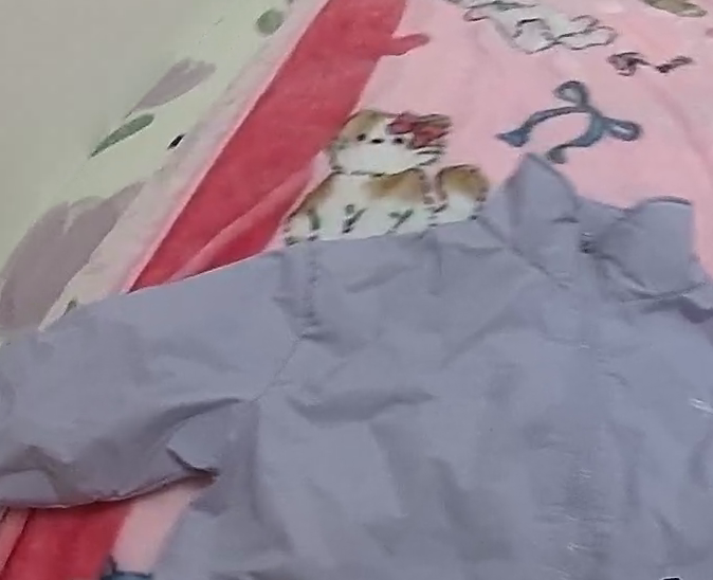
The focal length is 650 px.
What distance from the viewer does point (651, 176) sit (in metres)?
0.671

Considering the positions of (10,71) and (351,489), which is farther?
(10,71)

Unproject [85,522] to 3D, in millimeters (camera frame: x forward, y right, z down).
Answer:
(441, -208, 168)

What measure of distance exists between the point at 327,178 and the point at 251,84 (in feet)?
0.789

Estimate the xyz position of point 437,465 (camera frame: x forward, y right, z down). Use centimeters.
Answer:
(41.1, 5.3, 11.3)

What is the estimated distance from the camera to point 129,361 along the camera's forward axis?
47.5 cm

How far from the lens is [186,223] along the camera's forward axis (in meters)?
0.661

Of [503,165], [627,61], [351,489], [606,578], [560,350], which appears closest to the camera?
[606,578]

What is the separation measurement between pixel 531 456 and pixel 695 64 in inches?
29.88

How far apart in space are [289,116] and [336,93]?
0.075 metres

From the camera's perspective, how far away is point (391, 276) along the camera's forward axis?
0.551 meters

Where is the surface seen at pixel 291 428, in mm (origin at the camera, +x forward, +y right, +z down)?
(446, -46, 95)

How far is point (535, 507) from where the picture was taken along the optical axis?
15.33 inches

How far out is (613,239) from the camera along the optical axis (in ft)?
1.813

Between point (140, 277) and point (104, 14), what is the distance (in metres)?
0.514

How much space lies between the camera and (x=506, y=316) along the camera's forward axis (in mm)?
500

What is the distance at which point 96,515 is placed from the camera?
44.5cm

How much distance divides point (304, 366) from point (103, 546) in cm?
20.4

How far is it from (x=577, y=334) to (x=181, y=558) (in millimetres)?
338

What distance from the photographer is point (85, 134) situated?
0.886 m

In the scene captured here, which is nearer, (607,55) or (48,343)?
(48,343)

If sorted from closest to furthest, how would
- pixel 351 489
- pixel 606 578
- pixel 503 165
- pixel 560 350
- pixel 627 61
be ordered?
pixel 606 578 → pixel 351 489 → pixel 560 350 → pixel 503 165 → pixel 627 61
